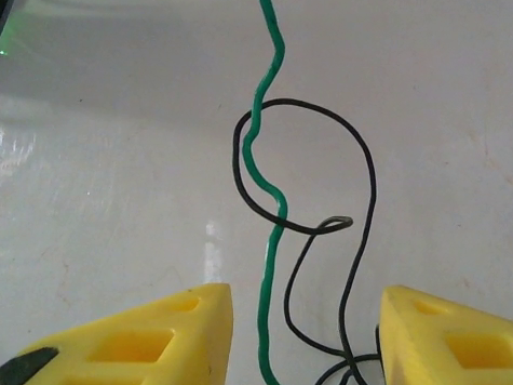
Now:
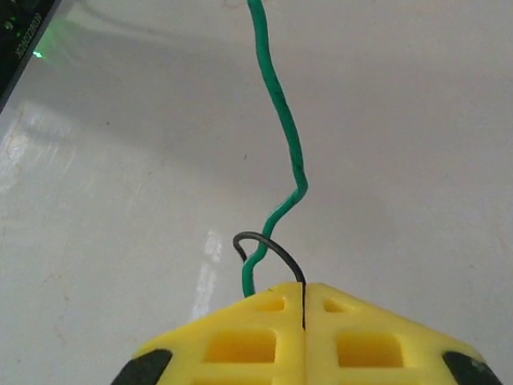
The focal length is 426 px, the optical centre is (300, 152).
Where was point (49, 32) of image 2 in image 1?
[8, 27]
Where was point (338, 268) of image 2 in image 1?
[323, 189]
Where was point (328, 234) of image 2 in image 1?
[309, 160]
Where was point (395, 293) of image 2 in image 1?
[379, 200]
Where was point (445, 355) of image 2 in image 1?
on the gripper
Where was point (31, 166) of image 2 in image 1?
[12, 153]
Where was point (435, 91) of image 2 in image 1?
[393, 13]
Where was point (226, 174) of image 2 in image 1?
[203, 125]
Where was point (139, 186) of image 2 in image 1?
[121, 152]
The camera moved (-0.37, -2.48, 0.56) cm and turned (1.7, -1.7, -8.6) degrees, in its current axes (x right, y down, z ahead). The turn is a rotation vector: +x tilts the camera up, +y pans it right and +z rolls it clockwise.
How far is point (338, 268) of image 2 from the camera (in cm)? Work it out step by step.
Same point in image 1: (323, 189)
Lens distortion: small
Corrected for the turn = (323, 189) rotated by (-1.7, 1.7, 8.6) degrees = (329, 206)
Shift in y = 206 - 268 = -62 px
Pixels from centre = 206 - 152 = 54 px
Depth = (focal length * move down - pixels from centre * move ahead) / shift = (426 * (-2.48) - 54 * 0.56) / (-62) = (-1056.48 - 30.24) / (-62) = -1086.72 / (-62) = 17.5 cm
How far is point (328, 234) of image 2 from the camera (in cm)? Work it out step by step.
Same point in image 1: (309, 160)
Lens distortion: small
Corrected for the turn = (309, 160) rotated by (-1.7, 1.7, 8.6) degrees = (319, 175)
Shift in y = 175 - 234 = -59 px
Pixels from centre = 175 - 152 = 23 px
Depth = (focal length * move down - pixels from centre * move ahead) / shift = (426 * (-2.48) - 23 * 0.56) / (-59) = (-1056.48 - 12.88) / (-59) = -1069.36 / (-59) = 18.1 cm
